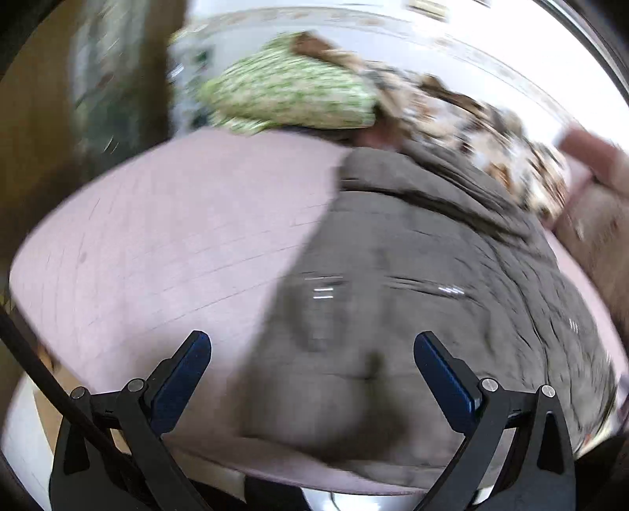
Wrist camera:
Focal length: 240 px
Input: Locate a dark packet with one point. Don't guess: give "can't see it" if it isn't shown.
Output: can't see it
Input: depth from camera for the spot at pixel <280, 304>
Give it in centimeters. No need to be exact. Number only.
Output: 18
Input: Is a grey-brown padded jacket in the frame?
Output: Yes.
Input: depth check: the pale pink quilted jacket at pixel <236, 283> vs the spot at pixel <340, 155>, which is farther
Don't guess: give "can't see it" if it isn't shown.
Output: can't see it
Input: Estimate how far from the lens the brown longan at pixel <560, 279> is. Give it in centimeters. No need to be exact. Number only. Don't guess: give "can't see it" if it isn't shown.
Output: can't see it
